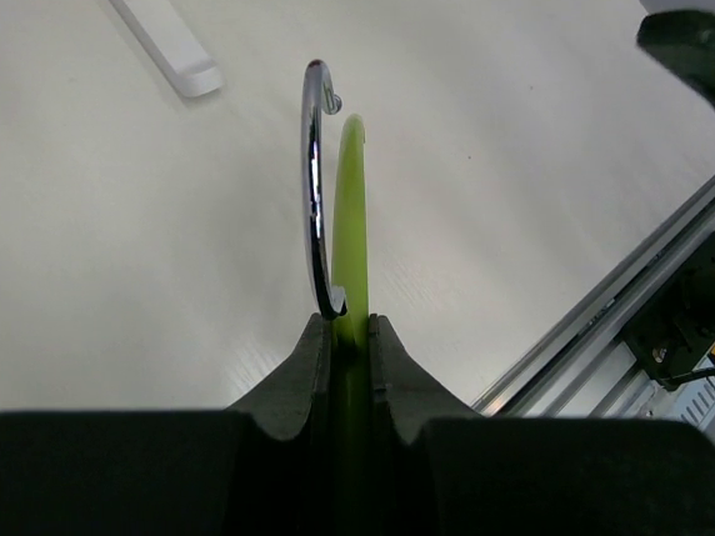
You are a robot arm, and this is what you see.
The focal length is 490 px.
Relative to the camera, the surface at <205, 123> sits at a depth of 36 centimetres.
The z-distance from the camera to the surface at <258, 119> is 37 centimetres.
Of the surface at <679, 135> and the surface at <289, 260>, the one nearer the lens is the surface at <289, 260>.
